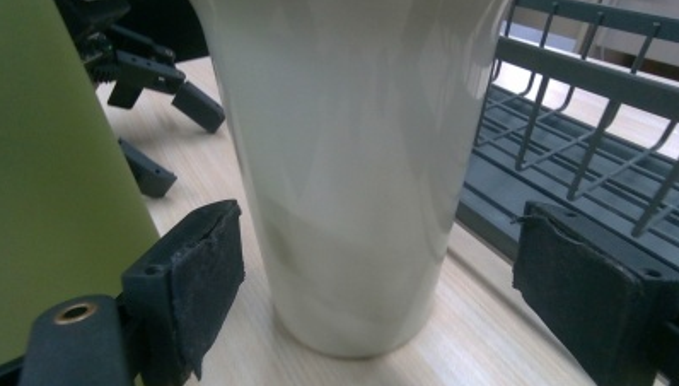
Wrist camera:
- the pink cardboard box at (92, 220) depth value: No pink cardboard box visible.
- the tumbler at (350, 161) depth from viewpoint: 9.5cm.
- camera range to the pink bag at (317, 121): Not in view.
